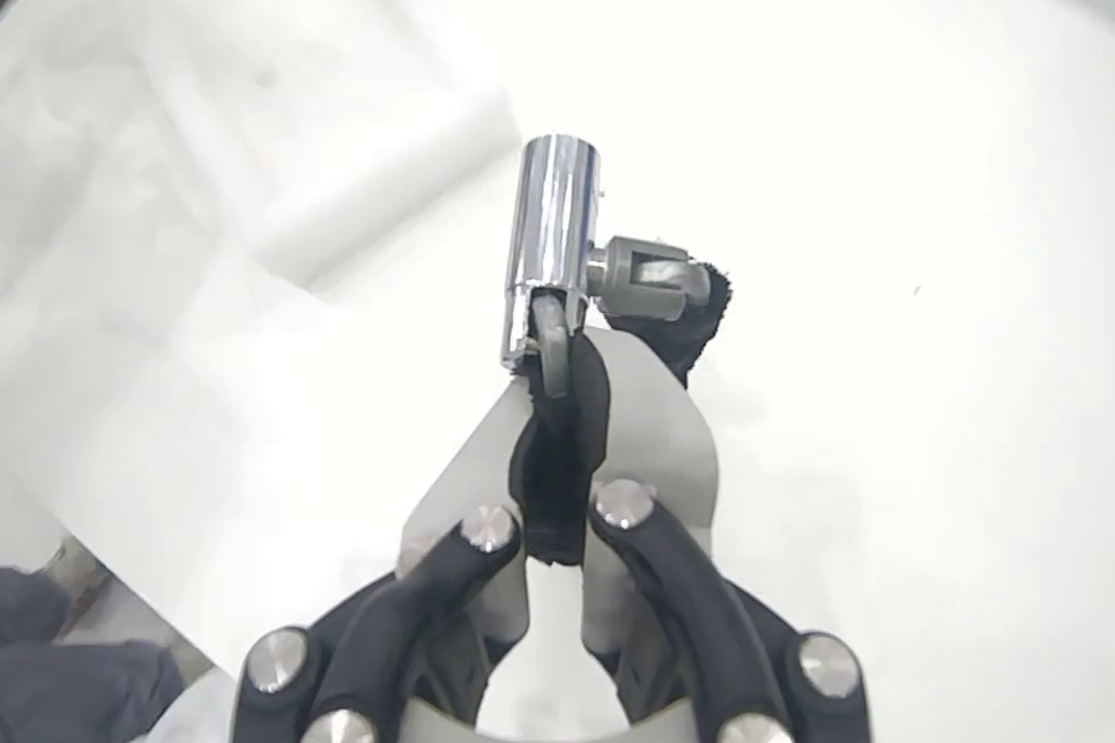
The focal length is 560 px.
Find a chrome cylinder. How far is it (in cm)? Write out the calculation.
Location: (556, 205)
Endpoints: (511, 248), (587, 257)
Size in the image = √((587 − 511)² + (257 − 248)²) = 77 px
True size ≈ 1.7 cm
Depth = focal length × true size / size in the image = 560 × 1.7 / 77 = 12.4 cm
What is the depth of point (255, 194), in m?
0.280
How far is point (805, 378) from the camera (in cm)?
28.8
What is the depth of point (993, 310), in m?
0.285
